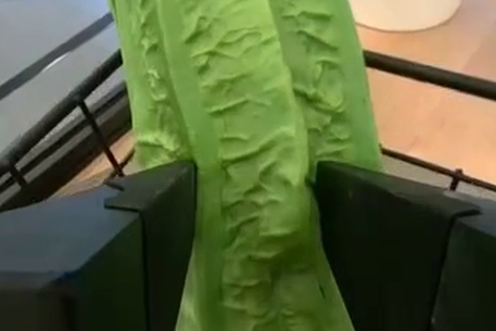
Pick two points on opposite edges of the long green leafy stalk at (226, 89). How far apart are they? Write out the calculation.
Real size ≈ 5.1 cm
Endpoints: (132, 114), (359, 55)
Size in pixels = √((359 - 132)² + (114 - 55)²) = 235 px
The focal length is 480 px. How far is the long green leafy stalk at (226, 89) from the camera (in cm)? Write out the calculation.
Depth = focal length × real size / size in pixels = 480 × 5.1 / 235 = 10.4 cm
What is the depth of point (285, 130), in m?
0.096
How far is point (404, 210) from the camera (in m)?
0.070
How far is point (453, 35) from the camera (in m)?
0.336
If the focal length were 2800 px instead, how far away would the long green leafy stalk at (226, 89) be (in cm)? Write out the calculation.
Depth = focal length × real size / size in pixels = 2800 × 5.1 / 235 = 60.8 cm
